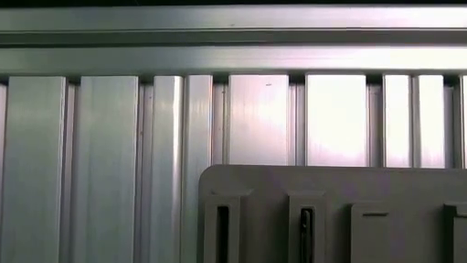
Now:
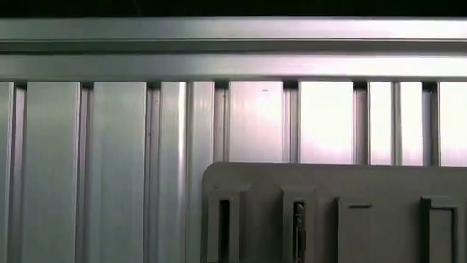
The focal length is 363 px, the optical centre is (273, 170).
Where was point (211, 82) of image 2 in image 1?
[209, 77]
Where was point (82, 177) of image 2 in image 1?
[68, 180]
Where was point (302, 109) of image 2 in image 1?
[309, 106]
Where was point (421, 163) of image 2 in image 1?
[443, 165]
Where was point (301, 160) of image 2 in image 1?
[308, 162]
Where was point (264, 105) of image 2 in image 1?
[268, 102]
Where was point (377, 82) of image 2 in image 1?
[393, 76]
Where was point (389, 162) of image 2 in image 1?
[407, 164]
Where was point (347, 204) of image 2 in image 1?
[361, 212]
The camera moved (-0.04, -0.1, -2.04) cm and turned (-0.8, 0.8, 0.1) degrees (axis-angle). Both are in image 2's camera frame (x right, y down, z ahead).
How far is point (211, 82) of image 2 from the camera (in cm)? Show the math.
Match in image 1: (209, 77)
Lens distortion: small
With the camera's turn undone = (209, 77) rotated by (0.8, -0.8, -0.1) degrees = (203, 71)
Shift in y = 71 - 82 = -11 px
Pixels from centre = 71 - 170 = -99 px
Depth = (focal length · move down - pixels from centre · move ahead) / shift = (363 · (-0.1) - (-99) · (-2.04)) / (-11) = (-36.3 - 201.96) / (-11) = -238.26 / (-11) = 21.7 cm
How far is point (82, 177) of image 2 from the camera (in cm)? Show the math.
Match in image 1: (68, 180)
Lens distortion: small
With the camera's turn undone = (68, 180) rotated by (0.8, -0.8, -0.1) degrees = (61, 175)
Shift in x = 61 - 82 = -21 px
Pixels from centre = 61 - 273 = -212 px
Depth = (focal length · move right - pixels from centre · move ahead) / shift = (363 · (-0.04) - (-212) · (-2.04)) / (-21) = (-14.52 - 432.48) / (-21) = -447 / (-21) = 21.3 cm
